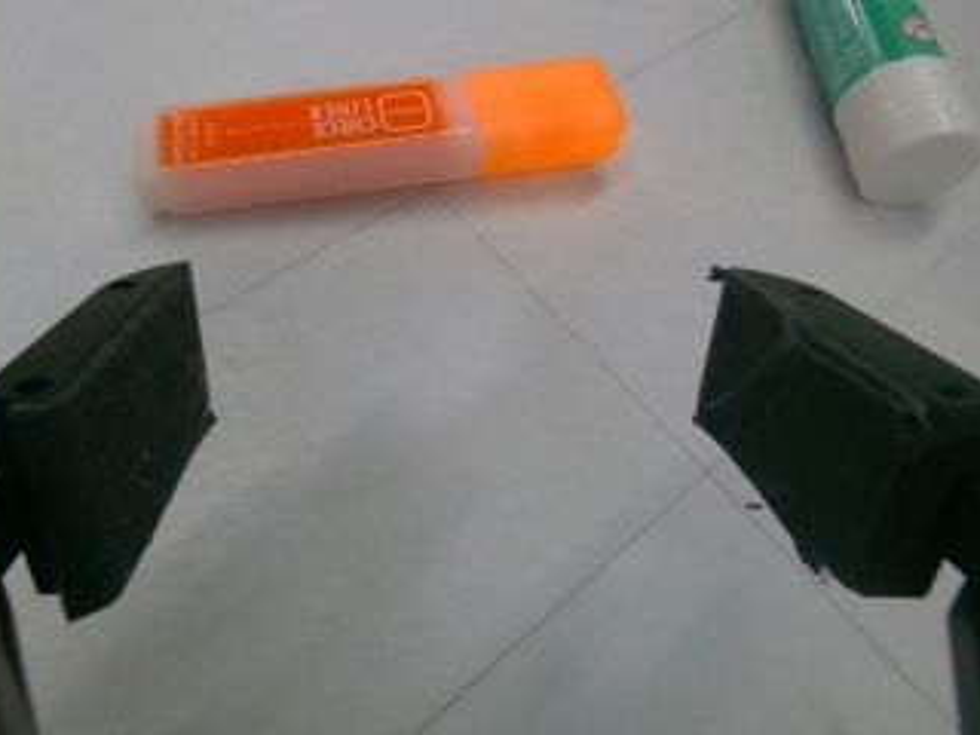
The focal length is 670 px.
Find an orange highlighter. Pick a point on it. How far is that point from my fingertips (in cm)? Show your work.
Where the fingertips would meet: at (439, 338), depth ≈ 10.8 cm
Orange highlighter: at (485, 124), depth ≈ 15.4 cm
Ahead = object depth - fingertip depth = 15.4 - 10.8 = 4.6 cm
Right of the fingertips ≈ 1.3 cm
Down from the fingertips ≈ -5.2 cm
Straight-line distance = sqrt(ahead^2 + right^2 + down^2) = sqrt(4.6^2 + 1.3^2 + (-5.2)^2) = 7.1 cm
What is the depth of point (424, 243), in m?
0.160
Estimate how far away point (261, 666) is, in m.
0.116
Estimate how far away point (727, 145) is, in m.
0.180
